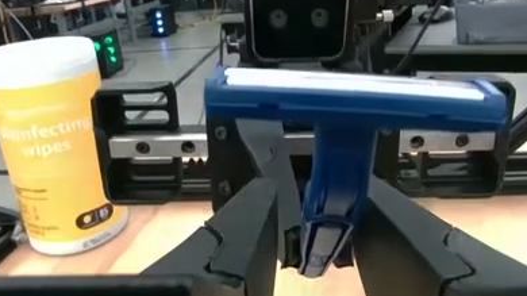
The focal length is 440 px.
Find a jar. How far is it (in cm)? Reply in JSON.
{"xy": [52, 138], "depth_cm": 41.5}
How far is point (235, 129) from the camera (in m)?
0.176
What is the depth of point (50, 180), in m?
0.428
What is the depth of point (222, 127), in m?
0.174
